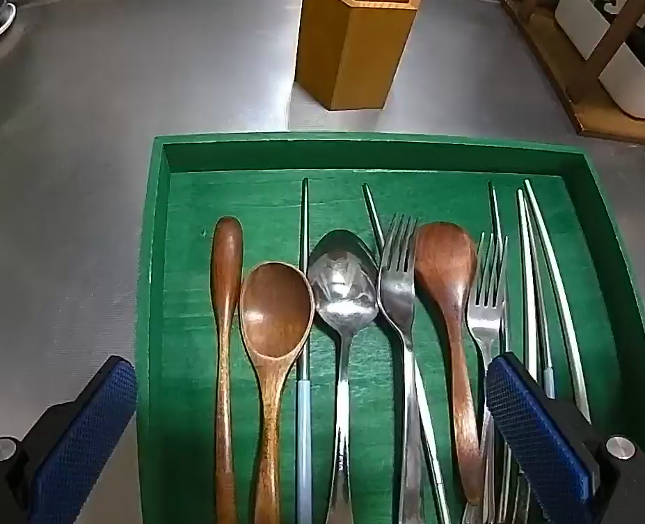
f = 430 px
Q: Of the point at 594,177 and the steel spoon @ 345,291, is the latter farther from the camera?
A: no
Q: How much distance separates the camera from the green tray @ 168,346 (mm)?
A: approximately 226mm
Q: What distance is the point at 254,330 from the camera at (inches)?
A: approximately 9.1in
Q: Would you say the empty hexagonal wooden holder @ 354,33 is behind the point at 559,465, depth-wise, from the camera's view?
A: yes
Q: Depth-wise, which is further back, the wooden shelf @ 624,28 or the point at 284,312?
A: the wooden shelf @ 624,28
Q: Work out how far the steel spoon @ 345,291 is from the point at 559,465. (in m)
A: approximately 0.176m
